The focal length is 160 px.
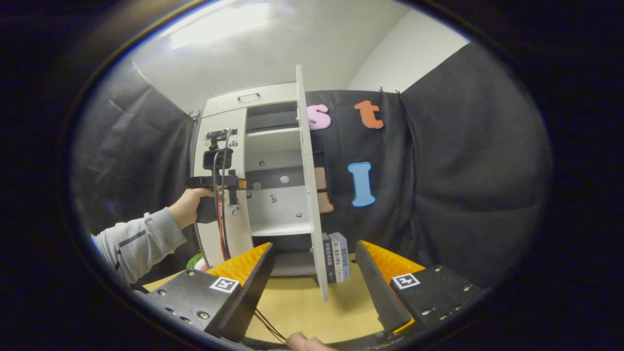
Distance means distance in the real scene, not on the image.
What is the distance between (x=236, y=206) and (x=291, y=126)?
0.590 m

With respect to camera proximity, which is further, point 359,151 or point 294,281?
point 359,151

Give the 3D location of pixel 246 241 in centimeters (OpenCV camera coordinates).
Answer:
(-24.3, 25.7, 49.8)

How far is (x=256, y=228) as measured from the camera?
639mm

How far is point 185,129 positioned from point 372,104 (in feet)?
4.633

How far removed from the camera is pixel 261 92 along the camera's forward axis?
0.611 m

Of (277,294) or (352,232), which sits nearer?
(277,294)

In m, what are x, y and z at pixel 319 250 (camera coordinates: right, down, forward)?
(0.013, 0.169, 0.299)

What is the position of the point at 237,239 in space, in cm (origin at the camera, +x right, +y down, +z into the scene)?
(-27.6, 24.9, 48.8)

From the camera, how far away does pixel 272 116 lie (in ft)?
2.359

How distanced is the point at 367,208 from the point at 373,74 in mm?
1609

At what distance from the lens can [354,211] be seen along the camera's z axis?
0.909m

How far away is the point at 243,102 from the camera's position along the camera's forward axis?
0.593 m

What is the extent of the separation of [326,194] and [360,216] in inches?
10.30

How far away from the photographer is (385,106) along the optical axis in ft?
3.078

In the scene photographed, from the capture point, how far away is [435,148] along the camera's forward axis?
0.704m

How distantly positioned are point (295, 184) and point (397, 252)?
894 mm

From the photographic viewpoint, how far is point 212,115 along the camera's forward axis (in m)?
0.554

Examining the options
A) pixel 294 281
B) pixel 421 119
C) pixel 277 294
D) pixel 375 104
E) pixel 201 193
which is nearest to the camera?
pixel 201 193

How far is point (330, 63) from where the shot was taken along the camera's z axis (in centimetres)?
150.3

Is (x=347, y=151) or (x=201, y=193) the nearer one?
(x=201, y=193)

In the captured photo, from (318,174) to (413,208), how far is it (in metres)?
0.688

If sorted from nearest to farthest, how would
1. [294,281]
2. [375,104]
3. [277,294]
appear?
[277,294], [294,281], [375,104]
